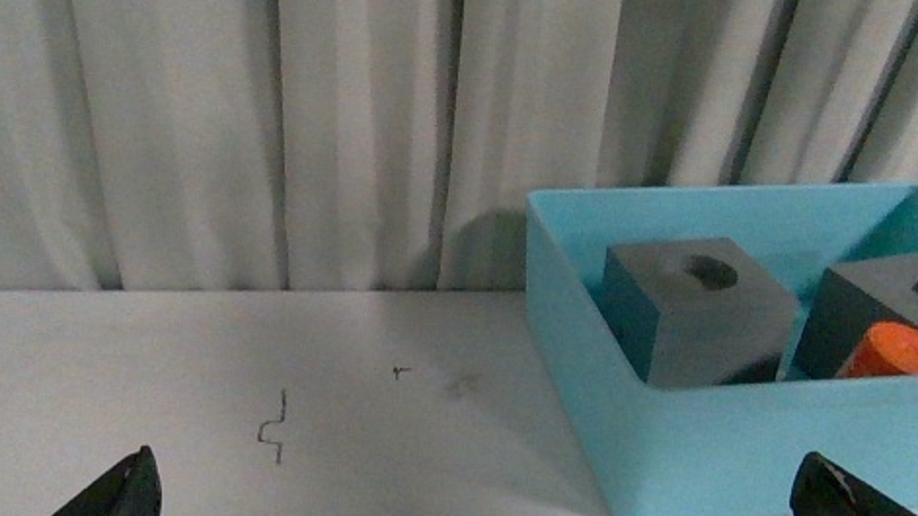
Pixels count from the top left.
> How far is the round-hole cube from my fingertips (centimeters)? Round it.
about 41 cm
> Does the cylinder lie left or right of the jaws?
right
> Approach-axis distance from fingertips to the cylinder, please. [centimeters] Round it.
about 29 cm
